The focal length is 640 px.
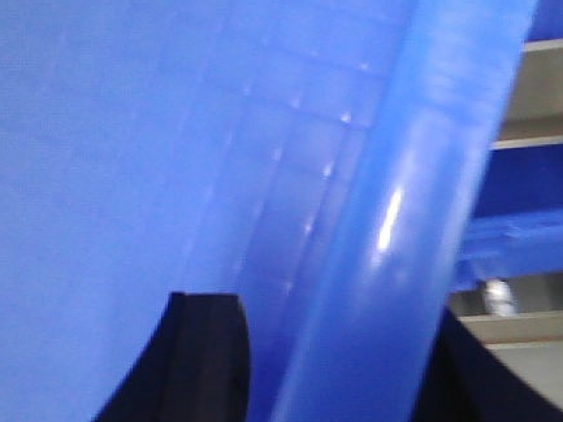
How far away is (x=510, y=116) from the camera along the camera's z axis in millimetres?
433

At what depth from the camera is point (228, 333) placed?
0.096 m

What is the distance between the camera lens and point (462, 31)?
0.105 m

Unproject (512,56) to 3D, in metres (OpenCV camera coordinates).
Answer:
(0.038, -0.025, 0.103)

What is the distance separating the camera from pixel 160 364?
90 millimetres

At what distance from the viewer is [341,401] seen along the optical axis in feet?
0.264

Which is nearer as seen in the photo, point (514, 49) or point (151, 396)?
point (151, 396)

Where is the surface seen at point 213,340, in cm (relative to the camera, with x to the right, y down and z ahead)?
(-1.0, 1.8, 9.4)

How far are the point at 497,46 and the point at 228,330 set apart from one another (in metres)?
0.063

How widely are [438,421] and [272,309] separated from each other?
0.079 metres

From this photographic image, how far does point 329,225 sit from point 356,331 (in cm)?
9.2

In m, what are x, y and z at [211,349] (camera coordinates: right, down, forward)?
(-0.010, 0.019, 0.092)

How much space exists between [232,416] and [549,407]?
1.50 inches

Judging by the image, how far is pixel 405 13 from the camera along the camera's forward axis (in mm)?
243

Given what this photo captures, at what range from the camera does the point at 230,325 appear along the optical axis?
98mm

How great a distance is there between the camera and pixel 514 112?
0.431 meters

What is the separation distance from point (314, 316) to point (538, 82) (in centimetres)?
37.2

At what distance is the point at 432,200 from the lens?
98 mm
